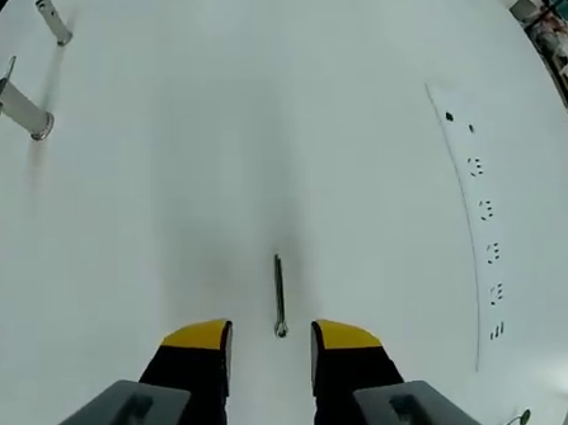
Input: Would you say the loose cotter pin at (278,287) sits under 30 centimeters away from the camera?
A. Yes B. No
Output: A
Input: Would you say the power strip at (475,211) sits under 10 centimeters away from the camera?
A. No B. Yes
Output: A
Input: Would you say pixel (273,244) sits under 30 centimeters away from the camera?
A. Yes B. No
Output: A
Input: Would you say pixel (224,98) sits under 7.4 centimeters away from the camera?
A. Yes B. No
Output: B
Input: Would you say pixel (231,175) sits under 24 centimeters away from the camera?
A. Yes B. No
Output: A
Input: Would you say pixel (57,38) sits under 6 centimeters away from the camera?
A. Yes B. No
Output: B
